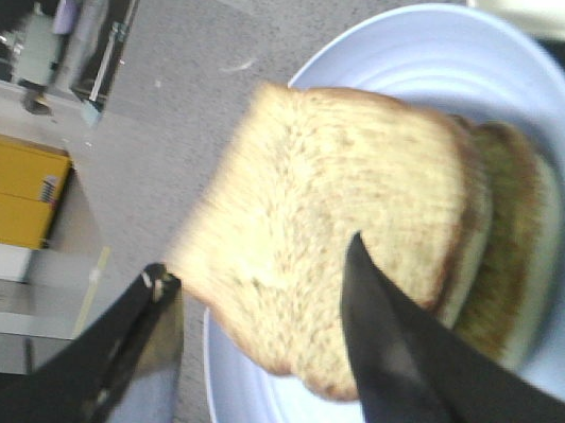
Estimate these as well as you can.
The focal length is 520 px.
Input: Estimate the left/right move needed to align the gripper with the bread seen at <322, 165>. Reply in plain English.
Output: The horizontal offset in the image from the tool tip to the bread seen at <322, 165> is 0.025 m right.
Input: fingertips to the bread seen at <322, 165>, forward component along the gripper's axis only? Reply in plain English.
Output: The approach-axis offset between the TCP and the bread seen at <322, 165> is 0.086 m.
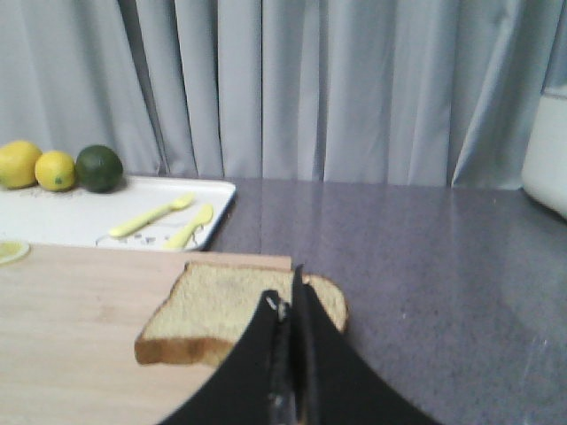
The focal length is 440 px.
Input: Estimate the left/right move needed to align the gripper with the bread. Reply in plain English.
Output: The horizontal offset in the image from the tool tip to the bread is 0.059 m left.
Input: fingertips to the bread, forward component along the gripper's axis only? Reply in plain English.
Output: The approach-axis offset between the TCP and the bread is 0.180 m.
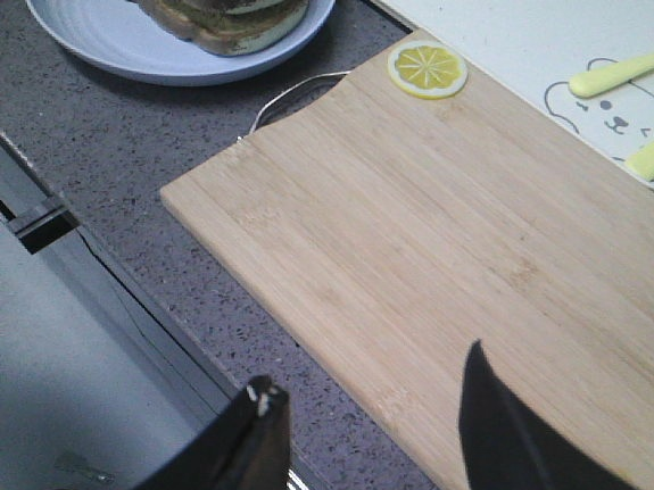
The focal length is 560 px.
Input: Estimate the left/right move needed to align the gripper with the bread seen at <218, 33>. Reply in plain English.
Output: The horizontal offset in the image from the tool tip to the bread seen at <218, 33> is 0.107 m left.
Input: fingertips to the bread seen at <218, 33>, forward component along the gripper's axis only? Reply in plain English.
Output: The approach-axis offset between the TCP and the bread seen at <218, 33> is 0.338 m.
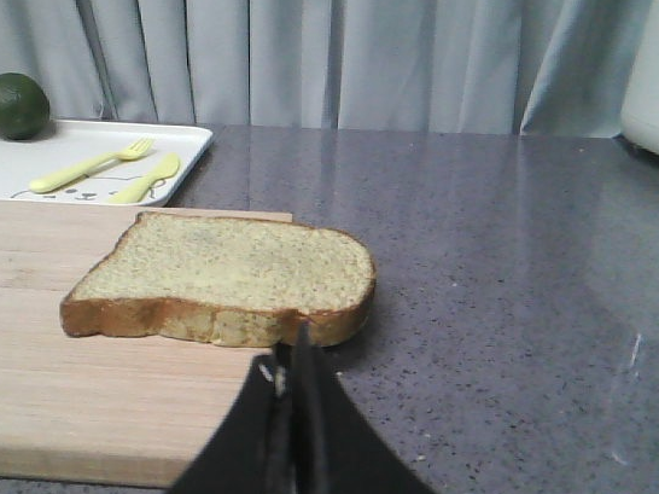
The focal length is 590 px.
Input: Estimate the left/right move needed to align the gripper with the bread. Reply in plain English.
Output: The horizontal offset in the image from the tool tip to the bread is 0.035 m left.
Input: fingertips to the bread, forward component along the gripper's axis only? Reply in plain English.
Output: The approach-axis offset between the TCP and the bread is 0.168 m.
